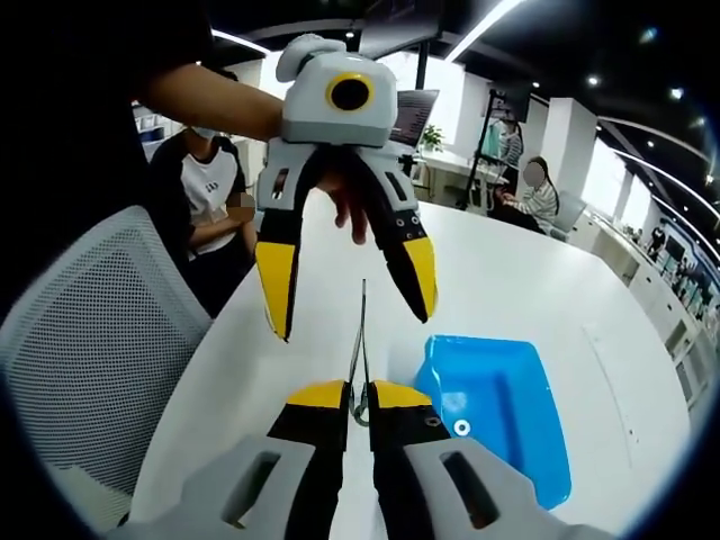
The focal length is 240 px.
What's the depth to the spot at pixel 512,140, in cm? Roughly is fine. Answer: Depth: 144 centimeters.
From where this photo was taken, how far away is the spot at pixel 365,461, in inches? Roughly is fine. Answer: It's about 6 inches away.
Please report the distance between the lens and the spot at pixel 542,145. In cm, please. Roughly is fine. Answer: Around 277 centimeters.
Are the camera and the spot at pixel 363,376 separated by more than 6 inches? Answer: yes
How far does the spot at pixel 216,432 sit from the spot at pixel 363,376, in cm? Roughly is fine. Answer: Close to 15 centimeters.
